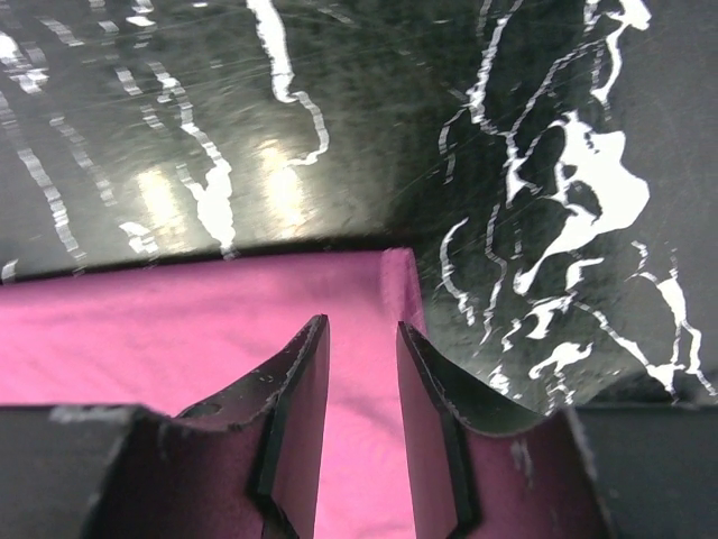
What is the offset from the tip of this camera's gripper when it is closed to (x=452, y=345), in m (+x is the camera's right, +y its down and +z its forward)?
(0.035, 0.007, 0.016)

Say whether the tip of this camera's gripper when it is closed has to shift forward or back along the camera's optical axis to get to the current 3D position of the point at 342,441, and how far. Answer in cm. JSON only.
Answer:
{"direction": "forward", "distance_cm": 4.9}

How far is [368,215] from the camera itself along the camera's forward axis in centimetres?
14.8

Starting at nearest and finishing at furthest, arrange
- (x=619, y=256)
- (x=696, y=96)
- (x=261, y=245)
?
(x=696, y=96) < (x=619, y=256) < (x=261, y=245)

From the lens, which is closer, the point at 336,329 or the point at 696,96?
the point at 696,96

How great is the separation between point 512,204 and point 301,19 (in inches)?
3.28

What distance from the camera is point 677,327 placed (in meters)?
0.147

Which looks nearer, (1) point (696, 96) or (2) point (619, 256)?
(1) point (696, 96)

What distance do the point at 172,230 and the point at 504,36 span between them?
129 mm

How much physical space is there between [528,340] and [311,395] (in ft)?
0.304

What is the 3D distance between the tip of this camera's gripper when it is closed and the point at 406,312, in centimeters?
2.0

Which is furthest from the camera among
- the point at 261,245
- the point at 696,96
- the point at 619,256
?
the point at 261,245

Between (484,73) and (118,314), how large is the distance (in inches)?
6.57

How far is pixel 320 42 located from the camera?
126 mm

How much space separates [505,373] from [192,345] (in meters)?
0.128

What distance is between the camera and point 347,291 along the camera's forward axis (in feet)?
0.529

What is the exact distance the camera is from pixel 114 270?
17.8 cm

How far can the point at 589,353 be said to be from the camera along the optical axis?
0.515ft

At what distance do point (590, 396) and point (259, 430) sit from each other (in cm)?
14.8

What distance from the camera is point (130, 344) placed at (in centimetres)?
19.0

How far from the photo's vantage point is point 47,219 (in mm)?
172

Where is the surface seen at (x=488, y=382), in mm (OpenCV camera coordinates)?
(49, 42, 170)

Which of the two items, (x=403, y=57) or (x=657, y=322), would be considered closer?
(x=403, y=57)

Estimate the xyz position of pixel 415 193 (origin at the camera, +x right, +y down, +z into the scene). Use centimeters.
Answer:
(1.7, -2.6, 14.2)

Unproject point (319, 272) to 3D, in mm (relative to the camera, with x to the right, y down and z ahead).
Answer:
(-16, -1, 160)

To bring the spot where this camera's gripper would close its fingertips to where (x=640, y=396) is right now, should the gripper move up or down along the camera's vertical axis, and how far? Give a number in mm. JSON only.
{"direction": "down", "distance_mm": 26}

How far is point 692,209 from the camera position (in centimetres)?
12.9
